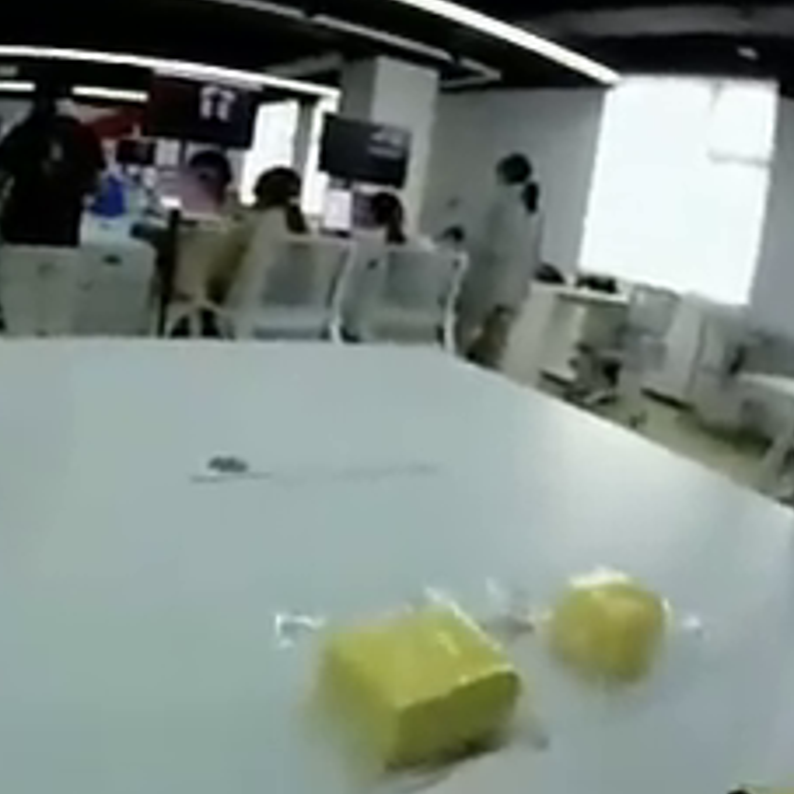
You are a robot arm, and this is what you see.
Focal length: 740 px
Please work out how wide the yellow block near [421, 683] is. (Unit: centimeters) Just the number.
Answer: 9.6
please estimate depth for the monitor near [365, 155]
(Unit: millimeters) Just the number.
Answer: 3742
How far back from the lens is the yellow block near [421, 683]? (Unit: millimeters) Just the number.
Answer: 352
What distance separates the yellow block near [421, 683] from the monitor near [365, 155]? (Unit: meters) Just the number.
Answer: 3.860
